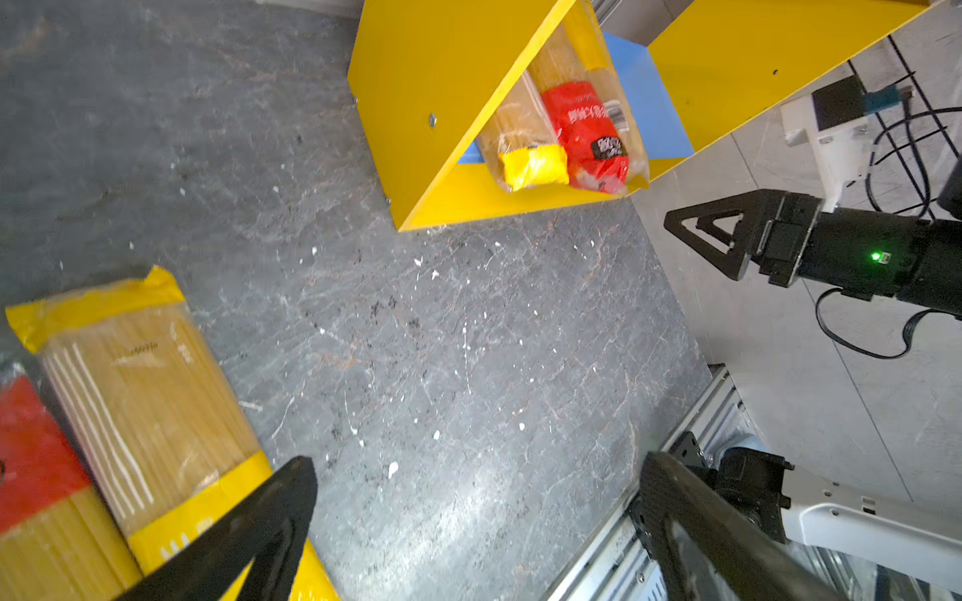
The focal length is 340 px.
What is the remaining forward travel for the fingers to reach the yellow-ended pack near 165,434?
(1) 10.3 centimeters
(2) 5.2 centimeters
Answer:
1
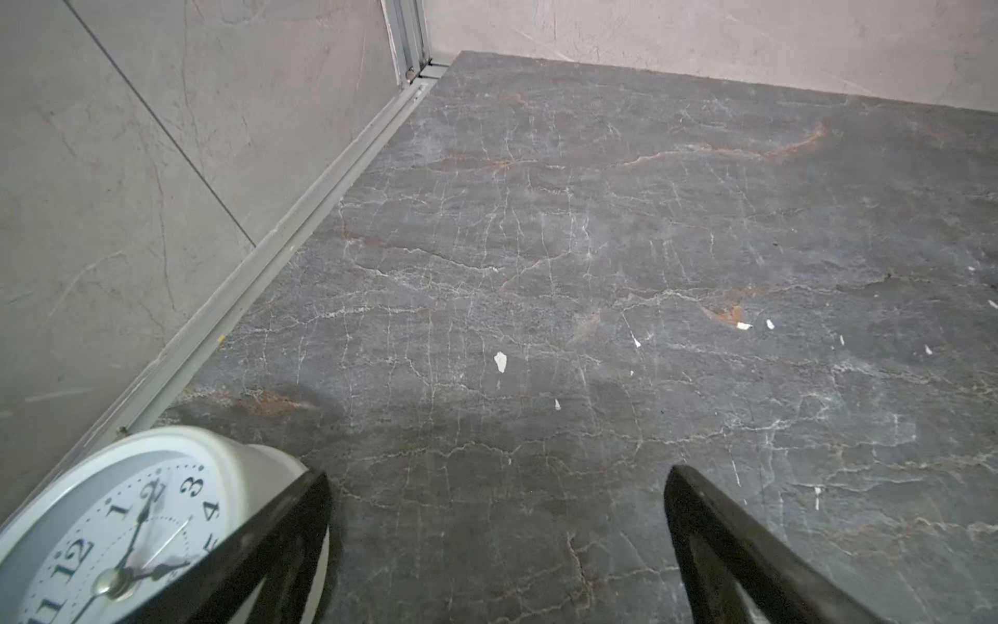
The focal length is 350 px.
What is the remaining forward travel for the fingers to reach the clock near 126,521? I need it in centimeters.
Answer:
0.9 centimeters
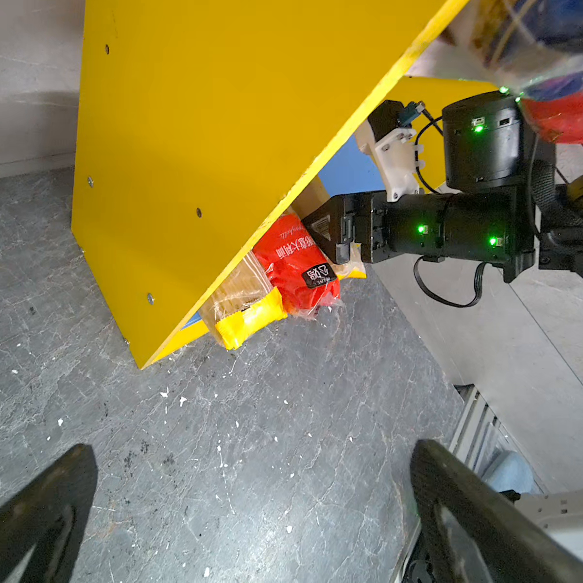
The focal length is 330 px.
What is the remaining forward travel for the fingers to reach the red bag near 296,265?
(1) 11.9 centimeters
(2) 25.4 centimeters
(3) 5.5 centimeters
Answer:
2
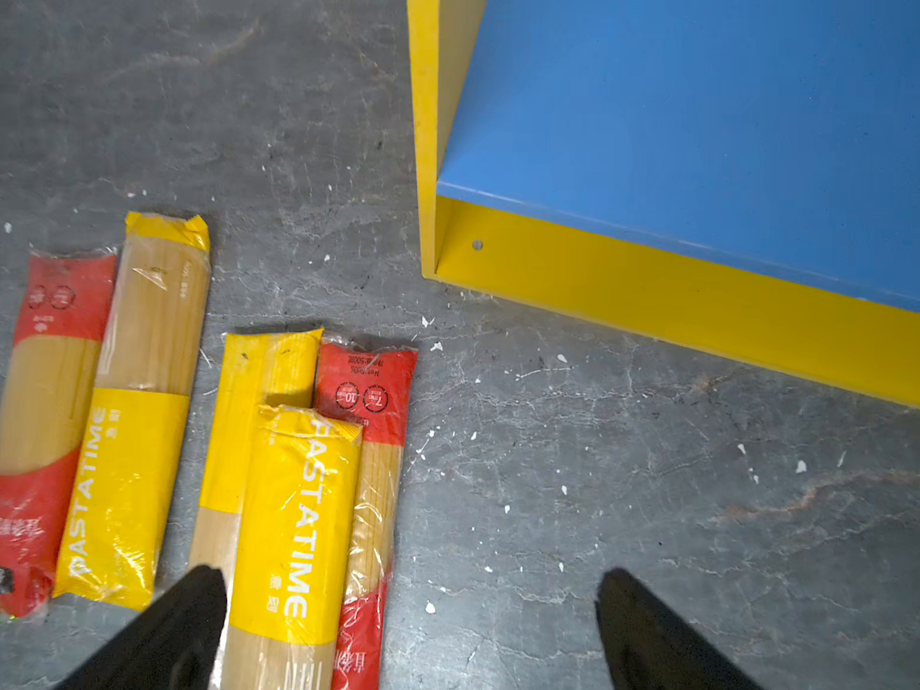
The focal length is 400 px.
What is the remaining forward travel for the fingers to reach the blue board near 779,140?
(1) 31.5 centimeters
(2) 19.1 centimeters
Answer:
2
